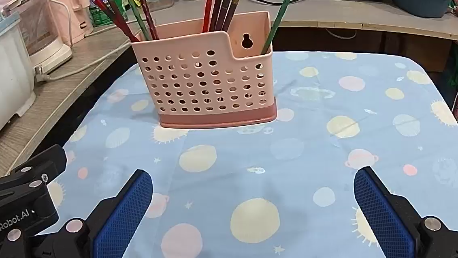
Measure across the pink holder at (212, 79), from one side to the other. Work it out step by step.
Real size ≈ 15.8 cm
Edge pixels: (199, 19), (212, 127)
Size in pixels = √((212 − 199)² + (127 − 19)²) = 109 px
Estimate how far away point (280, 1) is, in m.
0.724
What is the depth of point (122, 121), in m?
0.396
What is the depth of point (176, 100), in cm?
34.5
